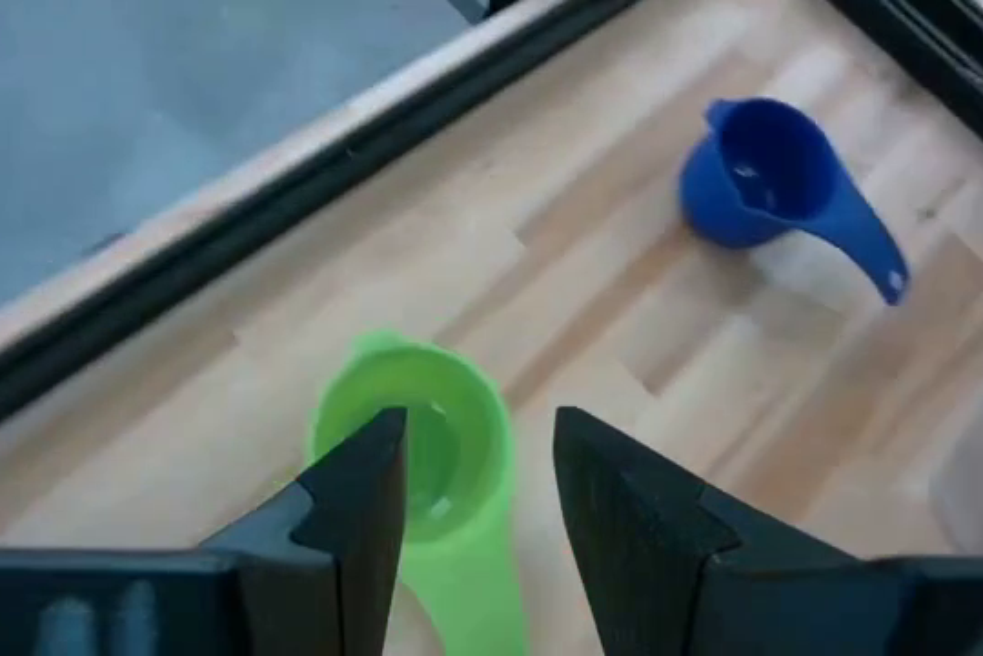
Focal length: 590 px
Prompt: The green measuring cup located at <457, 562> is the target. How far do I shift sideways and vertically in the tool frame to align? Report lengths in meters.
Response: left by 0.002m; down by 0.098m

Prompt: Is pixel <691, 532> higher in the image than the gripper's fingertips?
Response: no

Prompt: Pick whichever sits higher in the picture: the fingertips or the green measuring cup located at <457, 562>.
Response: the fingertips

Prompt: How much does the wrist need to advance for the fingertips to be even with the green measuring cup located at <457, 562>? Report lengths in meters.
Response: 0.078m

